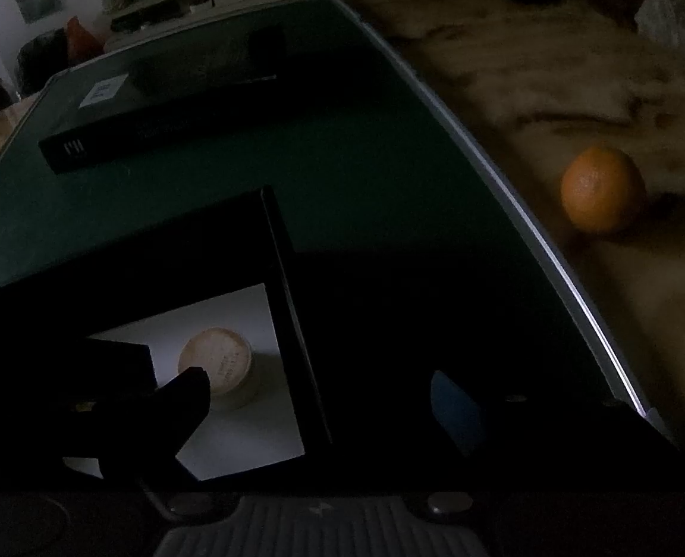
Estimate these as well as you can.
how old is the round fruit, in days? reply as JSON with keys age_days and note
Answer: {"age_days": null, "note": "can't tell the fruit's age from a photo"}
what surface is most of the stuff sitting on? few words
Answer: A dark green flat surface
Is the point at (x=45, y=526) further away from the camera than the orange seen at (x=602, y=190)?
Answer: No
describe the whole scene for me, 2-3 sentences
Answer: A dimly lit view over a dark green surface with a metallic-looking edge, next to a brown, wood-like surface with an orange on it. An open black box with a pale interior holds a small round beige-topped item, and a flat dark box with a white label lies further back. Dark gripper parts show along the bottom of the frame.
